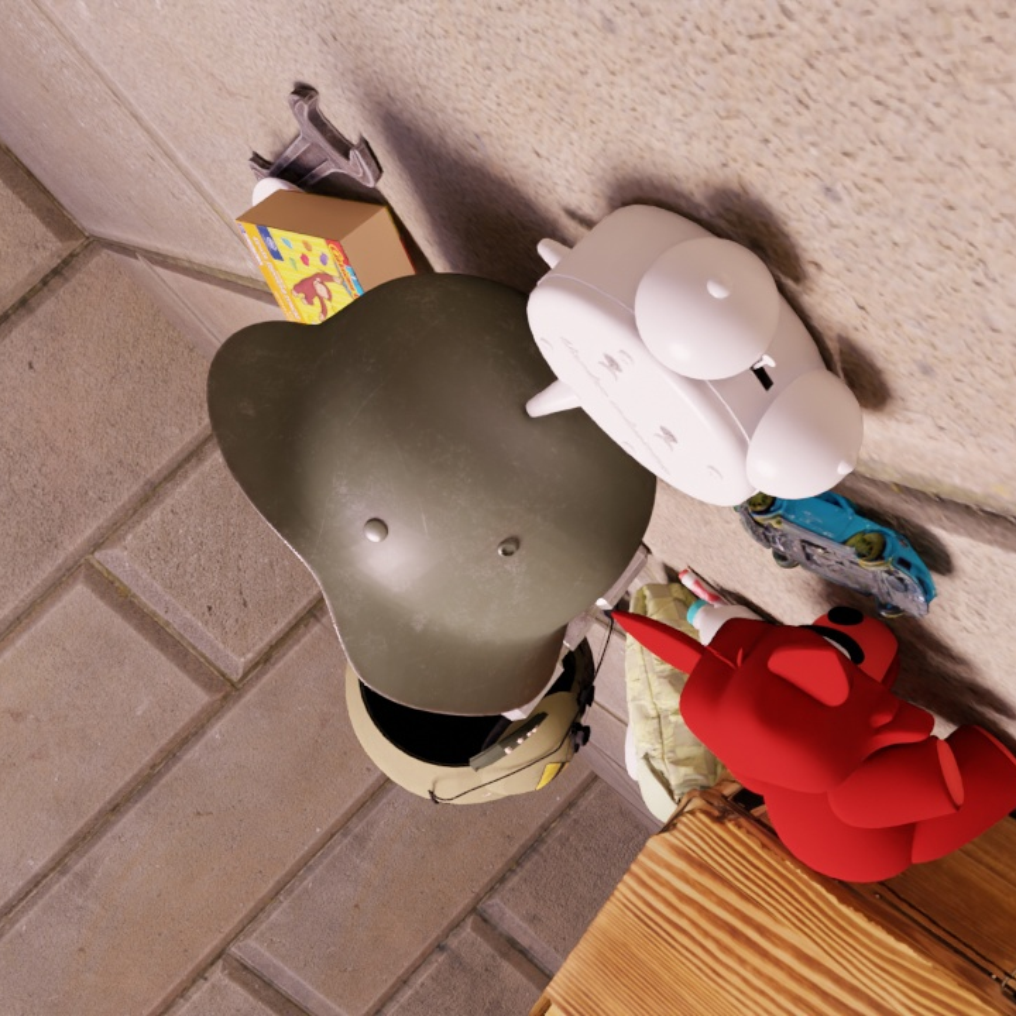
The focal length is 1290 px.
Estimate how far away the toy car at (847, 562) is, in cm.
59.7
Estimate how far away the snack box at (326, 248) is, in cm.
85.2
